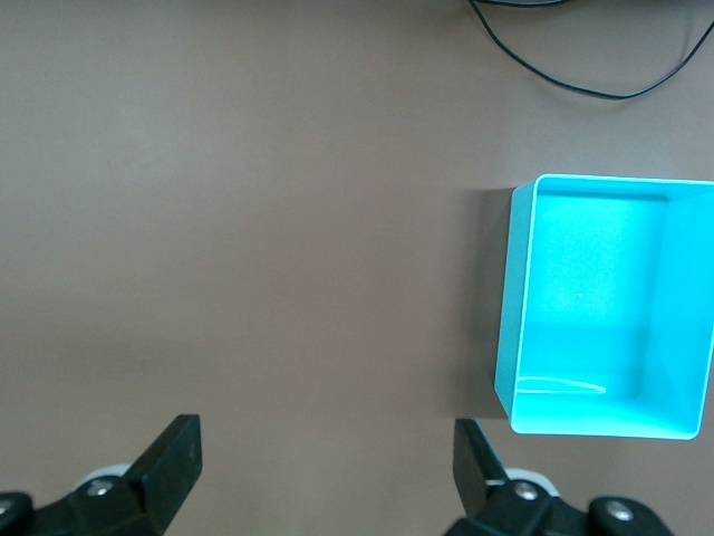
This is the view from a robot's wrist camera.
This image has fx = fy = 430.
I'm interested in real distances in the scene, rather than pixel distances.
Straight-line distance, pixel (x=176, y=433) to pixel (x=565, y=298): 60.2 cm.
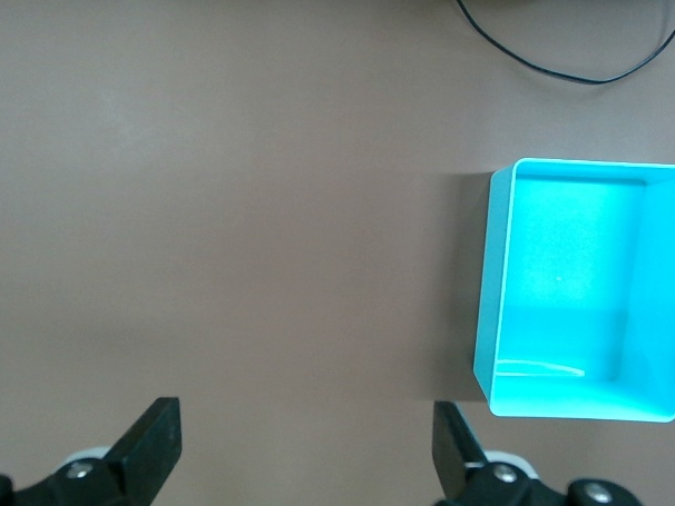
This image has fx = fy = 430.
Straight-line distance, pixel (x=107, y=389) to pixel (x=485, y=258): 58.5 cm.
